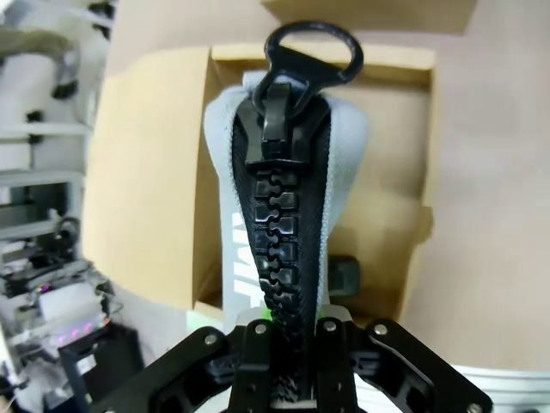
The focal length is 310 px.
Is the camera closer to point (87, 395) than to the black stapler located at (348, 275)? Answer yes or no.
no

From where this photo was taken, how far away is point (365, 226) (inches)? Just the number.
11.4

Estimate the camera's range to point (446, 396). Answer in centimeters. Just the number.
6.7

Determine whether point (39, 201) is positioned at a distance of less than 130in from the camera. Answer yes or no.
yes

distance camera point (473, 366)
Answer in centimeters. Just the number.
26.3

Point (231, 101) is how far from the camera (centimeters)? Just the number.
12.0

